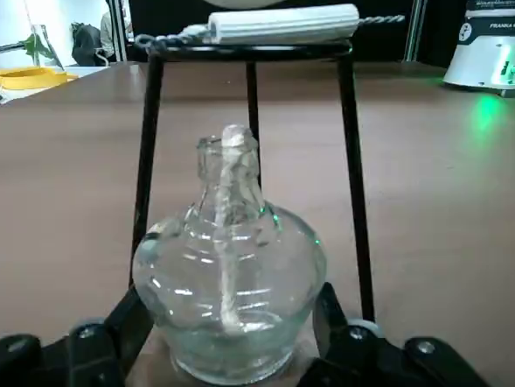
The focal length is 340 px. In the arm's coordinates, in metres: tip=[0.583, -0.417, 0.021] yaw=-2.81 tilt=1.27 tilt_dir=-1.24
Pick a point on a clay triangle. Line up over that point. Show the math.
Clay triangle: pixel (281, 25)
Spot straight below the gripper: (234, 291)
Error right in the image: about 0.021 m
Error up in the image: about 0.009 m
Image right, in the arm's axes = (cos(yaw), sin(yaw)) = (cos(-2.81), sin(-2.81)) = (-0.946, -0.326)
Image up, in the arm's axes = (-sin(yaw), cos(yaw)) = (0.326, -0.946)
Move = error right * image right + error up * image up = 0.021 * (-0.946, -0.326) + 0.009 * (0.326, -0.946) = (-0.017, -0.015) m
Goal = tip + move = (0.583, -0.417) + (-0.017, -0.015) = (0.566, -0.432) m
Distance to move = sqrt((-0.017)^2 + (-0.015)^2) = 0.023 m
Already lined up (within 0.02 m)? 0.023 >= 0.02, so no
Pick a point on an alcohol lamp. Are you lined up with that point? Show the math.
Alcohol lamp: pixel (230, 274)
Spot straight below the gripper: (234, 291)
Error right in the image: about 0.002 m
Error up in the image: about -0.028 m (measured parallel to the ground, though from here the point appears above the landing spot)
Image right, in the arm's axes = (cos(yaw), sin(yaw)) = (cos(-2.81), sin(-2.81)) = (-0.946, -0.326)
Image up, in the arm's axes = (-sin(yaw), cos(yaw)) = (0.326, -0.946)
Move = error right * image right + error up * image up = 0.002 * (-0.946, -0.326) + (-0.028) * (0.326, -0.946) = (-0.011, 0.026) m
Goal = tip + move = (0.583, -0.417) + (-0.011, 0.026) = (0.572, -0.391) m
Distance to move = sqrt((-0.011)^2 + 0.026^2) = 0.028 m
Lined up (within 0.02 m)? 0.028 >= 0.02, so no
